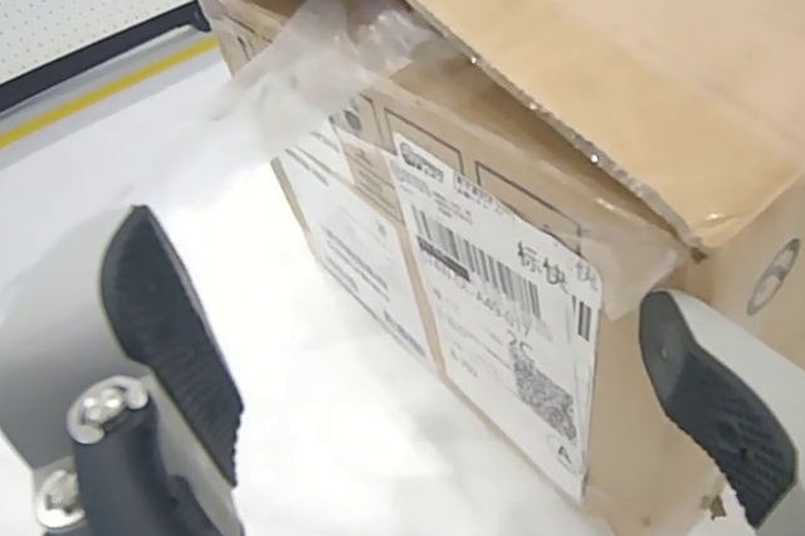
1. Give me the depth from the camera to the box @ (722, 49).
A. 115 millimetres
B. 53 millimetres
A. 115 millimetres
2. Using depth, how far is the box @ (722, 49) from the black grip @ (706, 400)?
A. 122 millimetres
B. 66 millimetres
B. 66 millimetres
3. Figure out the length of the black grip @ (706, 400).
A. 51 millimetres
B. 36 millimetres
B. 36 millimetres
